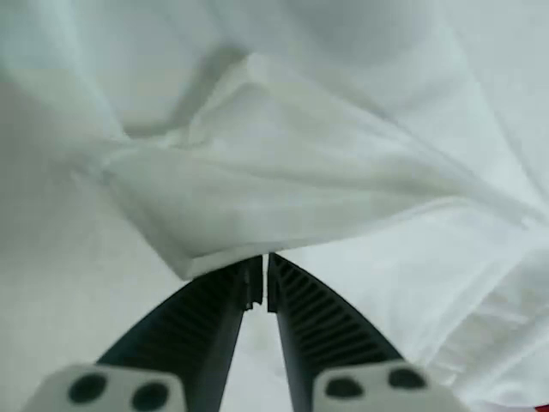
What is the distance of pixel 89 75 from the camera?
0.117 m

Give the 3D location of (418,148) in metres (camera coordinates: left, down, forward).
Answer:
(-0.044, -0.019, 0.126)

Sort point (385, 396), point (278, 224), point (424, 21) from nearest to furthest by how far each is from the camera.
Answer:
point (385, 396) < point (424, 21) < point (278, 224)

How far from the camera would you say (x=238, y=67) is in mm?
116

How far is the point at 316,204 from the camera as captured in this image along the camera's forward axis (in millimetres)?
133

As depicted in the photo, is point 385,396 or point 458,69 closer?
point 385,396

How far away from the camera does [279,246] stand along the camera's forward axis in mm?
138

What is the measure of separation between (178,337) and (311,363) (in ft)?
0.104

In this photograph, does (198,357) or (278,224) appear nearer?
(198,357)

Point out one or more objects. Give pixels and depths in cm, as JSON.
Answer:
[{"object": "white shirt", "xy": [283, 190], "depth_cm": 13.1}]

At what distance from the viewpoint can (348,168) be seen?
0.129 meters

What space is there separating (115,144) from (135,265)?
4.5 cm

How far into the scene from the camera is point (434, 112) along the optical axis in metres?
0.122

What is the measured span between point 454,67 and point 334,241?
0.220 ft

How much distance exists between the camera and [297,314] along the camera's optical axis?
3.92 inches

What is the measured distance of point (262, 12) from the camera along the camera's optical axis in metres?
0.111

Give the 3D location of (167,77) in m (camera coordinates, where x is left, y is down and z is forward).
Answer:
(0.035, -0.039, 0.118)

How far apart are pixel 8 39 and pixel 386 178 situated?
124 mm
